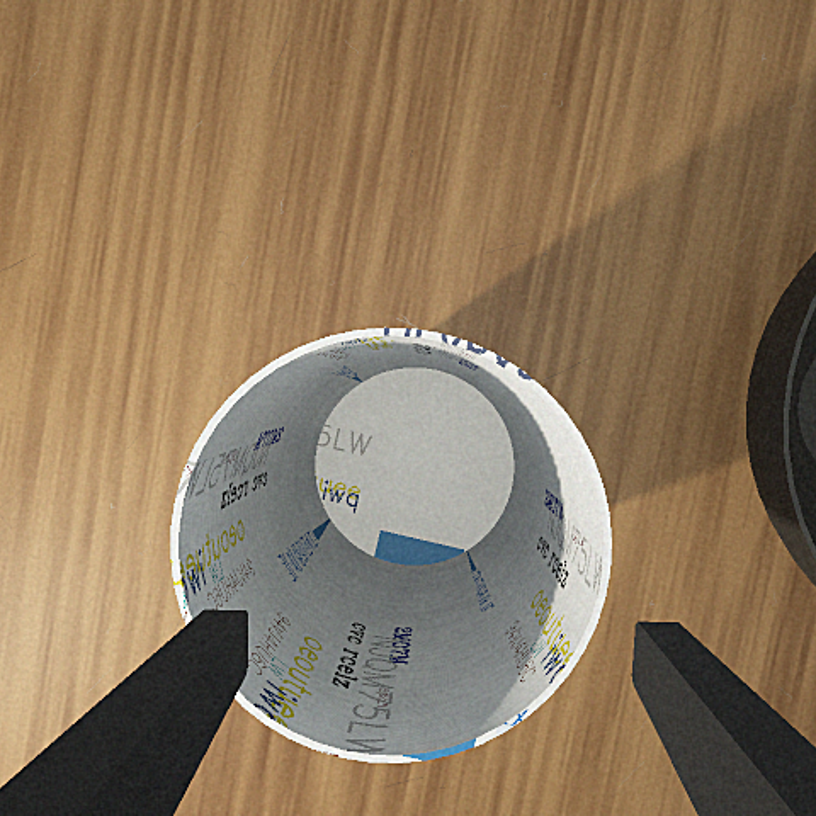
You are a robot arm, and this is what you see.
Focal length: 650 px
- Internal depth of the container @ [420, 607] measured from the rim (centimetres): 14.2
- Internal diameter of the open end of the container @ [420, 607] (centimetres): 10.5
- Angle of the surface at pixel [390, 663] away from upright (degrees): 2
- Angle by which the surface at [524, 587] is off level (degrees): 88
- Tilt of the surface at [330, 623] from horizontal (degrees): 88
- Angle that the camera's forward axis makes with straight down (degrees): 4
